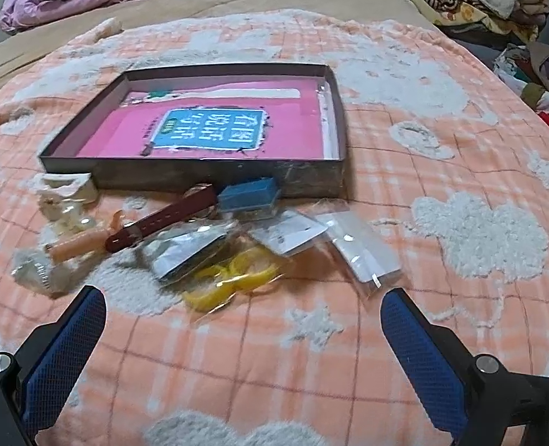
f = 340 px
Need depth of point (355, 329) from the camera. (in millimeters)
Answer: 216
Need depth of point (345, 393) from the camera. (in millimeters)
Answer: 192
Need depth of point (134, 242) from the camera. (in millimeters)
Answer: 246
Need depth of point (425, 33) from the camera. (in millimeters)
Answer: 639
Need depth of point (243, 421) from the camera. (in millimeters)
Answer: 184
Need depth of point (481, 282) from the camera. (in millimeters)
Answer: 238
